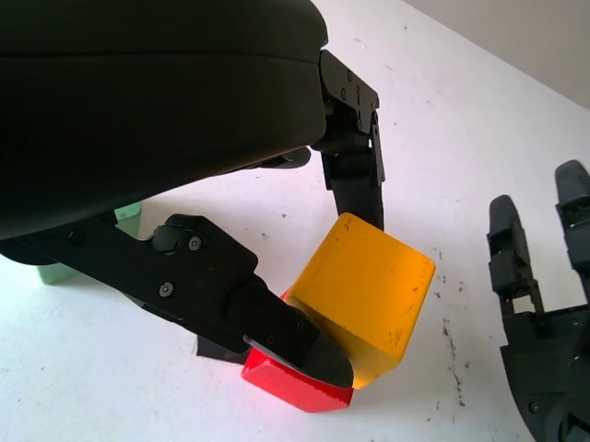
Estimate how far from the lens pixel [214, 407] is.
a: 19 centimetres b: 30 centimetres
a
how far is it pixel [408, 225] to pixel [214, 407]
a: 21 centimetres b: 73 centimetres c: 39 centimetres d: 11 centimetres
a
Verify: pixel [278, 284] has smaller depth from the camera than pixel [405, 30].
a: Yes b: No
a
